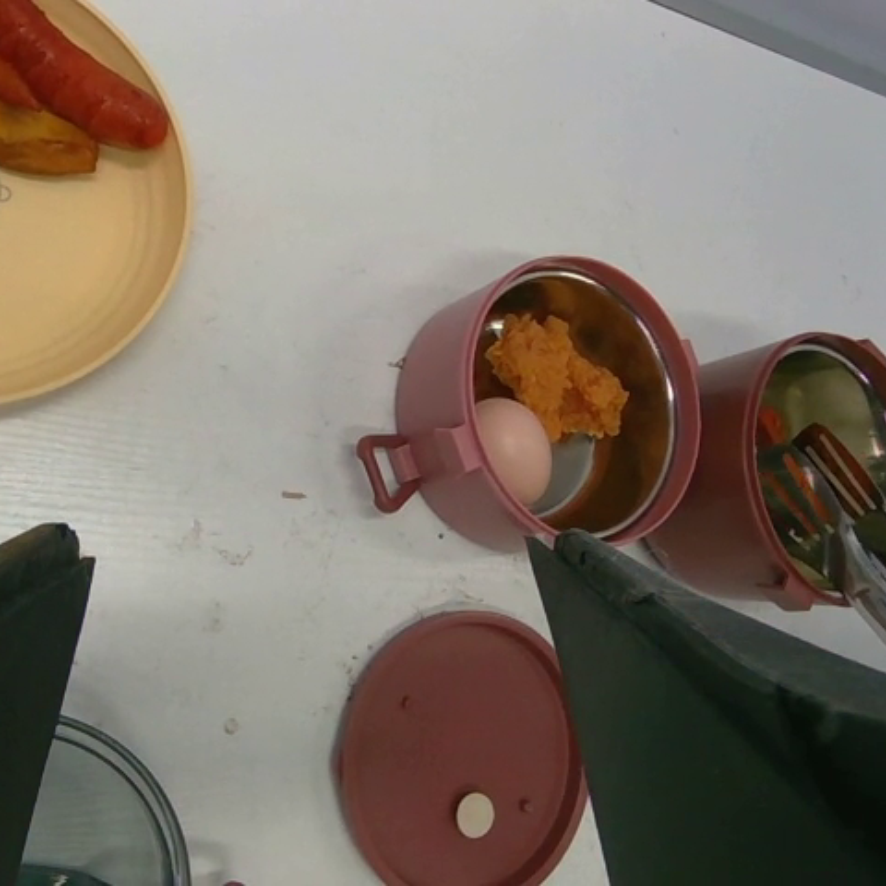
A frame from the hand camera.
**Question:** I'd like the distance from the camera to the whitish egg at 510,432. Give it in metres.
**Answer:** 0.394

**Question:** would 0.33 m of forward travel leave the gripper short of the red sausage at 87,93
(yes/no)
**Answer:** no

**Question:** After going 0.5 m forward, am I still short of the yellow plate at 15,290? (yes/no)
**Answer:** no

**Question:** Is the whitish egg at 510,432 to the gripper's left or to its right?
**Answer:** right

**Question:** Quick one: lateral offset from the jaws to the red sausage at 87,93? Give it in metres.
**Answer:** left: 0.106

**Question:** does the tool need to go right to center on the yellow plate at 15,290
(yes/no)
**Answer:** no

